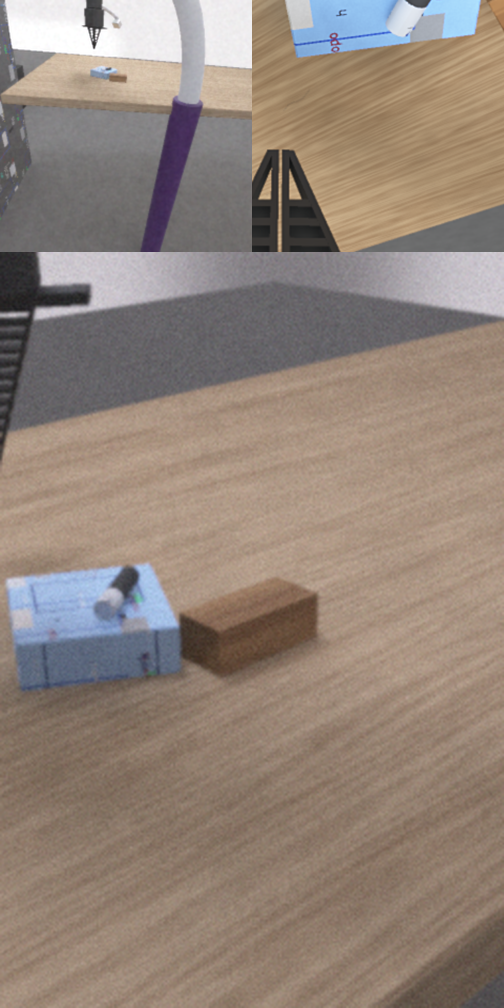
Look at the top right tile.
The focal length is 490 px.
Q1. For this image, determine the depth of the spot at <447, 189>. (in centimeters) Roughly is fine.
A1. 37

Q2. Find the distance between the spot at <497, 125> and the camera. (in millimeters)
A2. 317

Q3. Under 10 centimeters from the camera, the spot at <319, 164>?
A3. No

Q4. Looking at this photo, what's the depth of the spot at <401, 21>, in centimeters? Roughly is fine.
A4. 19

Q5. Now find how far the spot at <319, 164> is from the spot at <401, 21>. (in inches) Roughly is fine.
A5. 6

